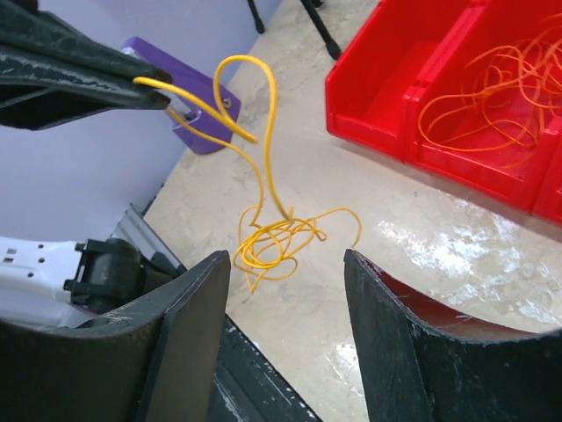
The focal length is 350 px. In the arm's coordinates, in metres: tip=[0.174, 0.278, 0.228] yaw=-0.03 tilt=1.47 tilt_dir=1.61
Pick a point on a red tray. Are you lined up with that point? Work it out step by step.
Red tray: pixel (397, 46)
Where the gripper would land, going straight down: (435, 344)
Offset right in the image ≈ 0.044 m, ignoring height (the point only appears left of the landing spot because of the viewpoint)
Offset up in the image ≈ 0.338 m
Image right, in the arm's axes = (cos(yaw), sin(yaw)) = (cos(-0.03), sin(-0.03)) = (1.000, -0.030)
Image up, in the arm's axes = (-sin(yaw), cos(yaw)) = (0.030, 1.000)
Move = offset right × image right + offset up × image up = 0.044 × (1.000, -0.030) + 0.338 × (0.030, 1.000) = (0.054, 0.337) m
Goal = tip + move = (0.174, 0.278) + (0.054, 0.337) = (0.228, 0.615) m
Length of the move = √(0.054² + 0.337²) = 0.341 m
Lined up (within 0.02 m)? 0.341 ≥ 0.02, so no
